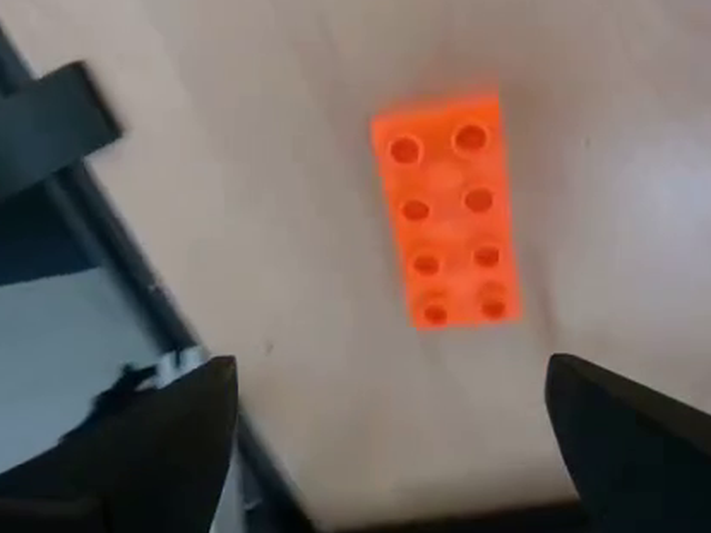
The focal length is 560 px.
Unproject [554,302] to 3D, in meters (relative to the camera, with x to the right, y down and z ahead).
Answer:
(0.063, 0.011, 0.178)

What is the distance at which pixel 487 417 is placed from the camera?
20.4 cm

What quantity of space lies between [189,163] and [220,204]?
16 mm

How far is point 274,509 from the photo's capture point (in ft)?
0.792

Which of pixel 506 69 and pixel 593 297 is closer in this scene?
pixel 506 69

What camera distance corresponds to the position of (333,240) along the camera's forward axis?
0.182 meters

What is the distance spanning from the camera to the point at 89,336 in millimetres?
223

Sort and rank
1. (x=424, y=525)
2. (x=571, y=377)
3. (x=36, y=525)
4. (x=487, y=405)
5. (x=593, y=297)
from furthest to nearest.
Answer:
(x=424, y=525)
(x=487, y=405)
(x=593, y=297)
(x=571, y=377)
(x=36, y=525)

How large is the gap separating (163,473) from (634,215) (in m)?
0.144

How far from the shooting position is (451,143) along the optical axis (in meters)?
0.142

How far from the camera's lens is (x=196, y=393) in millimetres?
85

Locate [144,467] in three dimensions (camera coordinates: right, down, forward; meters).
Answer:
(-0.026, 0.024, 0.066)

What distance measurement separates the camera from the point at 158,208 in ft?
0.618

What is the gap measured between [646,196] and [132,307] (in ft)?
0.587

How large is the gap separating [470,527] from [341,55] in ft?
0.612

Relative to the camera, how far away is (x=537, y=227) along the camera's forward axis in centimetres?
16.8

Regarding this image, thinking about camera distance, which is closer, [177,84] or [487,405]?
[177,84]

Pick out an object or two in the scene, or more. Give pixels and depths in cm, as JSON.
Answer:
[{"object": "flat orange eight-stud brick", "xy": [448, 209], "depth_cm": 14.9}]
